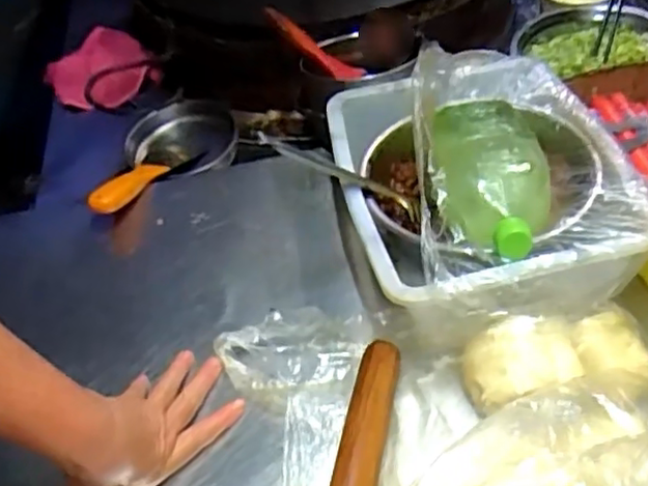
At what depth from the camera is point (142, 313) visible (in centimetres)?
70.7

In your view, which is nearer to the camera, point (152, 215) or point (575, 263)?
point (575, 263)

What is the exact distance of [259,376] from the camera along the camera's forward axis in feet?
2.019

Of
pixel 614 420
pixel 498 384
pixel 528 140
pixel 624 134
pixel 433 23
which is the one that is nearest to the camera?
pixel 614 420

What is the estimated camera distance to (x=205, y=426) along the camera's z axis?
0.581 metres

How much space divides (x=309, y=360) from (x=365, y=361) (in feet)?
0.180

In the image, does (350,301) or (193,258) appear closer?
(350,301)

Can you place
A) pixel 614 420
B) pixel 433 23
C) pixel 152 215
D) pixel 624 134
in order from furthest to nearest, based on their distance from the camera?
pixel 433 23, pixel 152 215, pixel 624 134, pixel 614 420

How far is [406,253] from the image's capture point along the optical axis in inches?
27.11

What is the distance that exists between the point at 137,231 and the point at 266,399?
1.004 ft

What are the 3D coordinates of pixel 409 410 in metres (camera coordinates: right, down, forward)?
(0.071, 0.139, 0.553)

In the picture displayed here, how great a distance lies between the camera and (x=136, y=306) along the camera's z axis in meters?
0.716

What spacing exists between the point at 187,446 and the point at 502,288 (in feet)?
0.946

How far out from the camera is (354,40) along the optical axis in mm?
924

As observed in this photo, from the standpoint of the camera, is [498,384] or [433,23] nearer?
[498,384]

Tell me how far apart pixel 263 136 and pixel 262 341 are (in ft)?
1.338

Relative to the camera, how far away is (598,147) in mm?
665

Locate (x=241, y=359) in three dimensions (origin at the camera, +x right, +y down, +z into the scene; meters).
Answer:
(-0.074, 0.108, 0.634)

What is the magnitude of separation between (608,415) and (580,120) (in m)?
0.350

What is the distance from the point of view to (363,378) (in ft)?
1.905

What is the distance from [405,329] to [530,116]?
28.4cm

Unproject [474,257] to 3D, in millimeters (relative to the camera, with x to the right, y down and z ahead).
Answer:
(126, 13, 569)

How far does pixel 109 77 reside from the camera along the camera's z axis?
109.1cm
